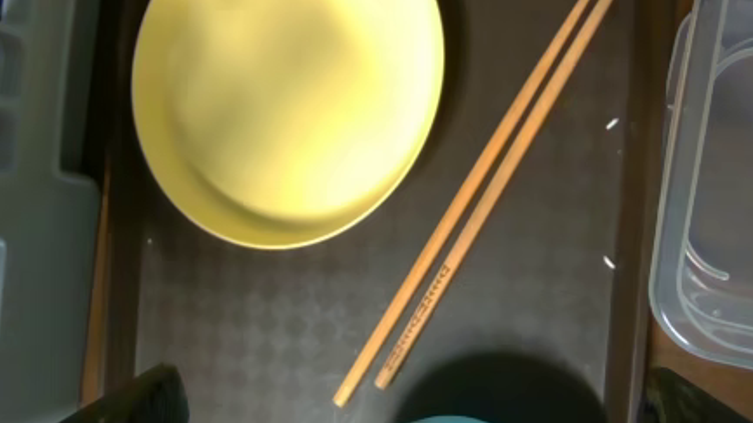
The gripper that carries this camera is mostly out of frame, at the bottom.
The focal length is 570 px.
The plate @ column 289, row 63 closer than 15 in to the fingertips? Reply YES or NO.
YES
